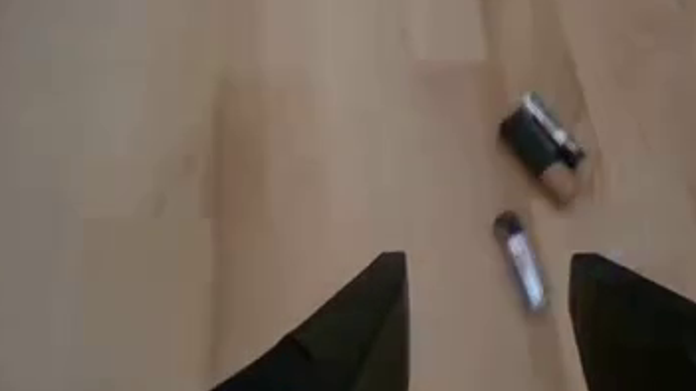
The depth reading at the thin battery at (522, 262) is 10.7 inches.
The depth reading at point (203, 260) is 10.0 inches.
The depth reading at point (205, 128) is 11.1 inches.
